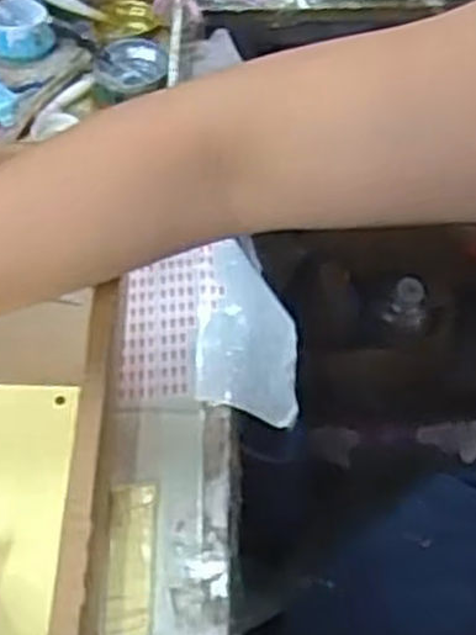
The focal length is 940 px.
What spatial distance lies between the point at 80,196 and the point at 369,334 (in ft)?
2.365

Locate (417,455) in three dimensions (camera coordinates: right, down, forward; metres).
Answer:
(0.224, 0.167, 1.259)

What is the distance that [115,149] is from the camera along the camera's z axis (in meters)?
0.380

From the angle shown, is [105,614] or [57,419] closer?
[105,614]

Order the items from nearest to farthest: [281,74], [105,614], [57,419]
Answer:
[281,74]
[105,614]
[57,419]

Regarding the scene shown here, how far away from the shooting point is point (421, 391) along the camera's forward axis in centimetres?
112.6

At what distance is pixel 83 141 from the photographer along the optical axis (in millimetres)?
383

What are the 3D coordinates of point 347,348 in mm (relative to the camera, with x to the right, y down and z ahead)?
(119, 30, 1074)

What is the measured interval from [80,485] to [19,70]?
0.341 metres

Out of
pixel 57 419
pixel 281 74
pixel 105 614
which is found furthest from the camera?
pixel 57 419

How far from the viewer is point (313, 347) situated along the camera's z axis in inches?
41.86

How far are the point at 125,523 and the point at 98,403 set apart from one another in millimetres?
57

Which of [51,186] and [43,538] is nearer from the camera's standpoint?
[51,186]

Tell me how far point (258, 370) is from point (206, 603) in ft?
0.412

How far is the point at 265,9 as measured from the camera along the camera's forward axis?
2.253 ft

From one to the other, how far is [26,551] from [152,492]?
60 mm

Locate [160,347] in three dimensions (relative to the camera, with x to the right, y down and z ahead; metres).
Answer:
(-0.041, 0.014, 0.499)

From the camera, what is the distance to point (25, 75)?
625 millimetres

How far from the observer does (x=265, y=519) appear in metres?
1.135

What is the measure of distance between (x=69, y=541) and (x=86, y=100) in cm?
32.1

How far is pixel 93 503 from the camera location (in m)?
0.392

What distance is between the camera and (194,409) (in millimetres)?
478
